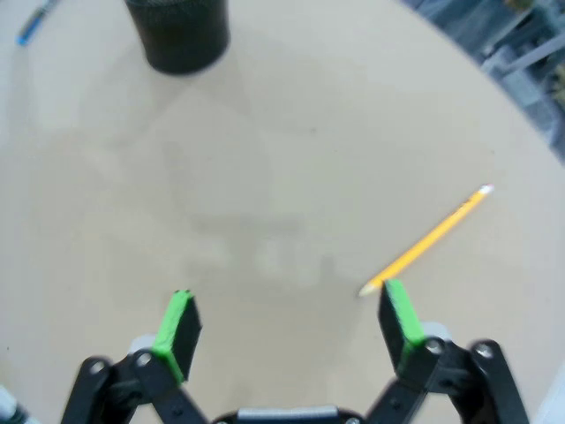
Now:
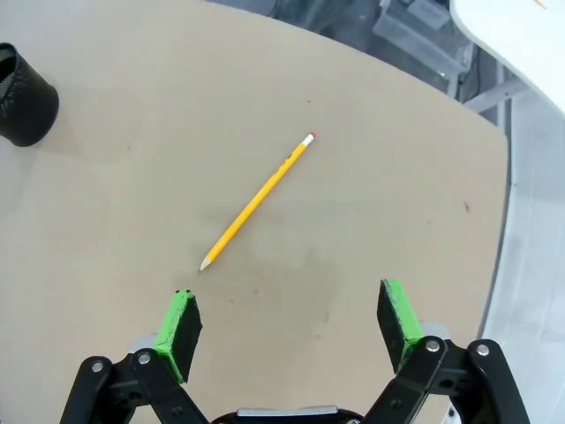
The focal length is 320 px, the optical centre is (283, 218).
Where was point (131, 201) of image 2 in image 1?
[299, 190]
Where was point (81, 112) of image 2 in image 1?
[258, 63]
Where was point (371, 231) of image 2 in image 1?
[506, 295]
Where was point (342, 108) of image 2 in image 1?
[510, 168]
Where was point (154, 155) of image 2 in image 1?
[339, 147]
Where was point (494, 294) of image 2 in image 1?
hidden
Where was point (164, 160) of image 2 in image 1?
[350, 157]
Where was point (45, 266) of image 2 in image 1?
[152, 230]
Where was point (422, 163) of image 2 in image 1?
[551, 242]
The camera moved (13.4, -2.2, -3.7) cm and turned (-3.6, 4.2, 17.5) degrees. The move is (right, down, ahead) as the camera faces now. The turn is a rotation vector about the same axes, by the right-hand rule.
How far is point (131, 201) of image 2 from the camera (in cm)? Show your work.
Same point in image 1: (299, 190)
Lens distortion: too large to triangulate
Estimated depth ~ 29.0 cm
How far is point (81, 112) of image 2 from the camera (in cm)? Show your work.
Same point in image 1: (258, 63)
Lens distortion: too large to triangulate
Estimated depth ~ 28.4 cm
